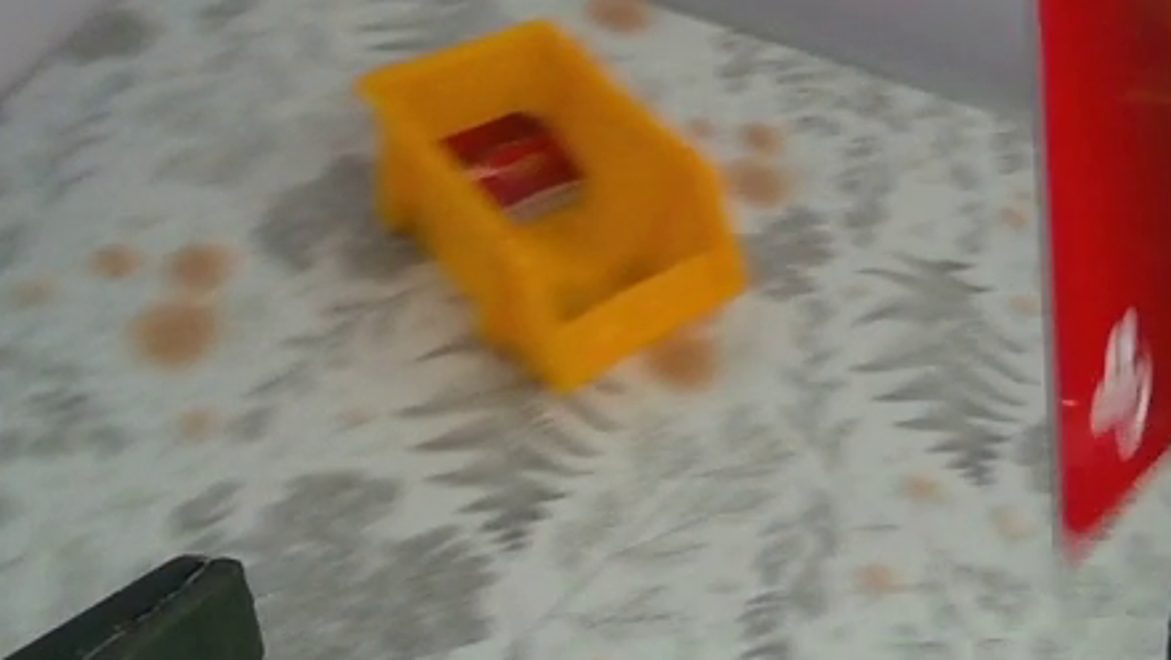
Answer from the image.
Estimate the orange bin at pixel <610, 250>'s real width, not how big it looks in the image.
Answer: 12.9 centimeters
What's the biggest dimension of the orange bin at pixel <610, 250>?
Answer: 18.6 centimeters
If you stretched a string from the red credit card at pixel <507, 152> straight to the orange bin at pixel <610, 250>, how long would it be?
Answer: 7.7 centimeters
